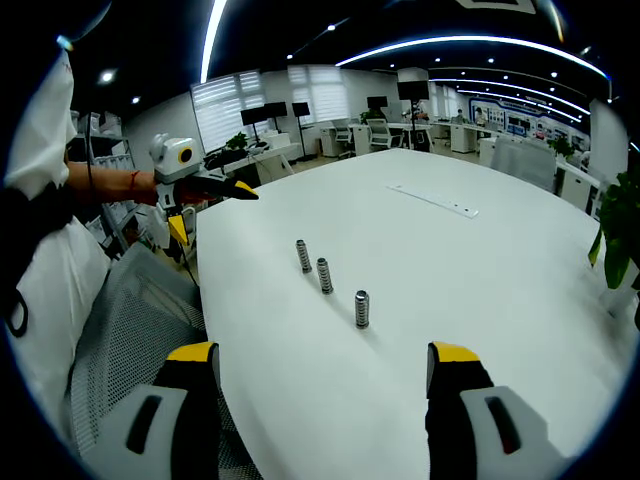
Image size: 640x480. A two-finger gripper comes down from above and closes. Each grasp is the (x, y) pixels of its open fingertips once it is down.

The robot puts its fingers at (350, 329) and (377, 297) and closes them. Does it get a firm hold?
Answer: Yes

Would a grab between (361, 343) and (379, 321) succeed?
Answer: No

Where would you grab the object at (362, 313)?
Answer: [[353, 320], [370, 302]]

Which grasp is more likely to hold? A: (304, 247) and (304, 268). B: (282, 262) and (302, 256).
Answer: A

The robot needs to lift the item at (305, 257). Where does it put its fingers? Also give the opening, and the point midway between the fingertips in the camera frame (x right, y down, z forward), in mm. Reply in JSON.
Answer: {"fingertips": [[290, 259], [318, 255]], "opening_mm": 48, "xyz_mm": [-32, 16, 341]}

